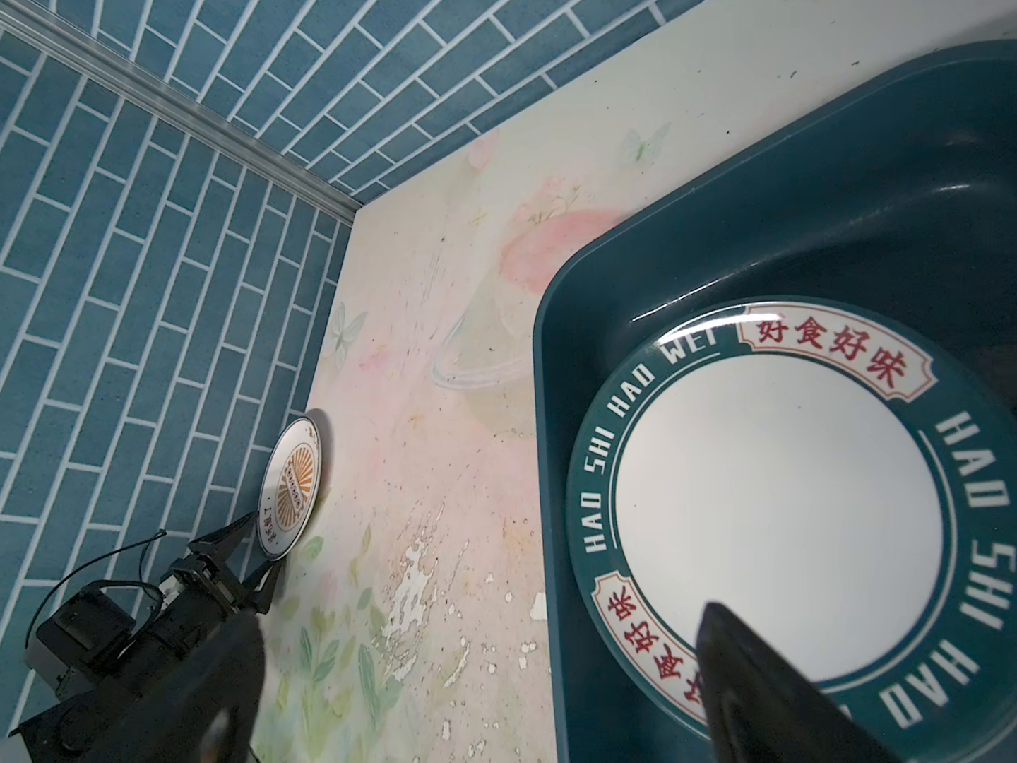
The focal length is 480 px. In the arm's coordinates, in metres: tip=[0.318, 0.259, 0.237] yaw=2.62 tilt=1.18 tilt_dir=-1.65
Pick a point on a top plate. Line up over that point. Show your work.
Top plate: pixel (801, 475)
Going straight down, the gripper lands at: (803, 640)
Offset right in the picture ≈ 0.031 m
Offset up in the picture ≈ 0.059 m
Picture right, in the arm's axes = (cos(yaw), sin(yaw)) = (cos(2.62), sin(2.62)) = (-0.867, 0.498)
Picture up, in the arm's axes = (-sin(yaw), cos(yaw)) = (-0.498, -0.867)
Move = offset right · picture right + offset up · picture up = 0.031 · (-0.867, 0.498) + 0.059 · (-0.498, -0.867) = (-0.056, -0.036) m
New position = tip + move = (0.318, 0.259) + (-0.056, -0.036) = (0.262, 0.223) m
Distance to move = √((-0.056)² + (-0.036)²) = 0.067 m
Lined up to begin with (within 0.02 m)? 0.067 ≥ 0.02, so no
